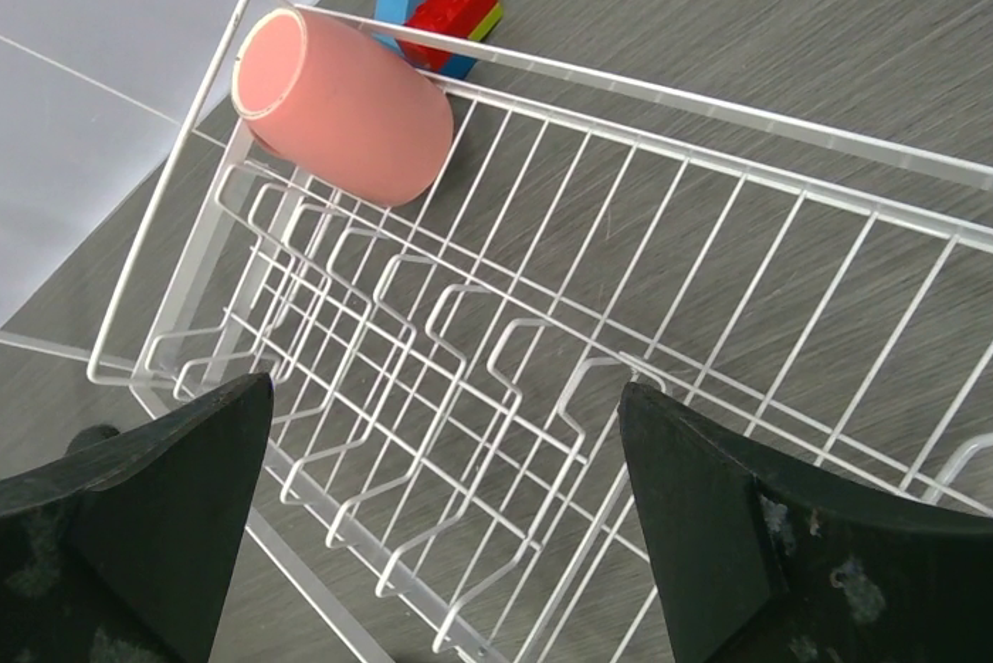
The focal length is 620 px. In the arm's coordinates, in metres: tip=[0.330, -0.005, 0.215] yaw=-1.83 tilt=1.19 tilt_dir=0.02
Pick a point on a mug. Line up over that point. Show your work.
Mug: at (338, 107)
Spot straight below the gripper: (670, 433)
Error right in the picture ≈ -0.110 m
Error up in the picture ≈ 0.152 m
Picture right, in the arm's axes = (cos(yaw), sin(yaw)) = (cos(-1.83), sin(-1.83)) = (-0.256, -0.967)
Picture up, in the arm's axes = (-sin(yaw), cos(yaw)) = (0.967, -0.256)
Move = error right × picture right + error up × picture up = -0.110 × (-0.256, -0.967) + 0.152 × (0.967, -0.256) = (0.175, 0.067) m
New position = tip + move = (0.330, -0.005) + (0.175, 0.067) = (0.505, 0.062) m
Distance to move = √(0.175² + 0.067²) = 0.187 m
Lined up already (within 0.02 m)? 0.187 ≥ 0.02, so no
